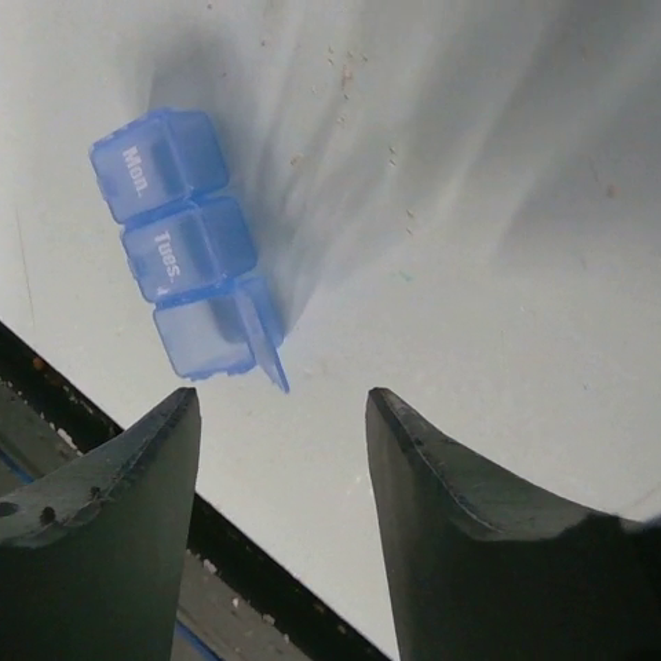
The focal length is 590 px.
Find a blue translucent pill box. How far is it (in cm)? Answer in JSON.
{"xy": [160, 165], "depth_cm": 18.2}
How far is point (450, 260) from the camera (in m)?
0.167
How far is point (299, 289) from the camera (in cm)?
19.9
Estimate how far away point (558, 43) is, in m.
0.134
